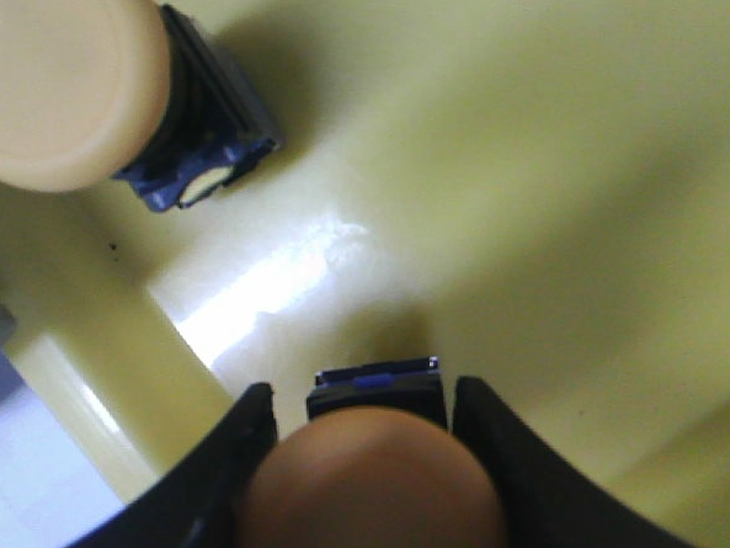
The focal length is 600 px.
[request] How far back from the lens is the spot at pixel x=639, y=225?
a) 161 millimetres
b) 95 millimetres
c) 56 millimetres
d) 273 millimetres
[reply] a
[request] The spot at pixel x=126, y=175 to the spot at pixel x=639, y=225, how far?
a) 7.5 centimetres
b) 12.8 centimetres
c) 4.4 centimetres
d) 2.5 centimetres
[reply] b
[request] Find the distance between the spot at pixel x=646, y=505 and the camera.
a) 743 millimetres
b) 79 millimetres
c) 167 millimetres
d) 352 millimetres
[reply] c
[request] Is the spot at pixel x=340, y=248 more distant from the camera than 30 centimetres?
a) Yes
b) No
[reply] b
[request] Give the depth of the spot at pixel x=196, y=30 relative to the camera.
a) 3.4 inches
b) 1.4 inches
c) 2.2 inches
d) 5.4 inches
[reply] d
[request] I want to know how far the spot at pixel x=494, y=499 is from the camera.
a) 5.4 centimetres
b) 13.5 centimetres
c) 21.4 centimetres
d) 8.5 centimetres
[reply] d
